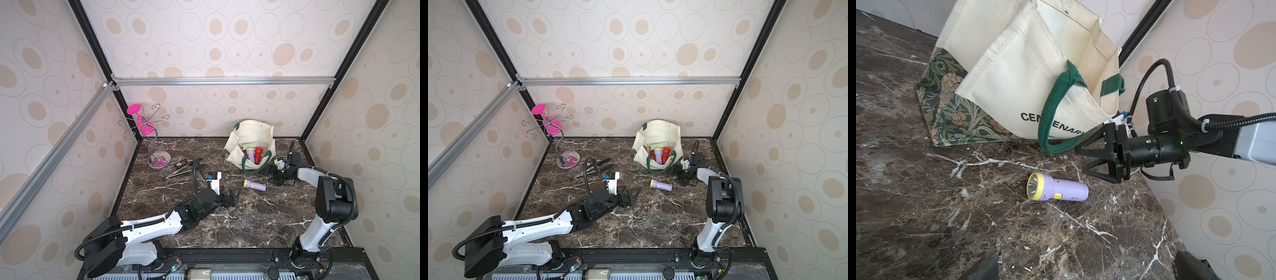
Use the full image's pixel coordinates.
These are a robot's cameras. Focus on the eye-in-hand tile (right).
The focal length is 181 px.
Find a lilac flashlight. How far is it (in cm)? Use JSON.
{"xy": [1058, 191], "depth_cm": 32.2}
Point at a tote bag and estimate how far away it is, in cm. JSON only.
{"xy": [1020, 77], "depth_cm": 22.4}
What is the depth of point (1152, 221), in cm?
51.0
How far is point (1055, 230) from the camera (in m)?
0.315
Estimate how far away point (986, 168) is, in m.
0.303
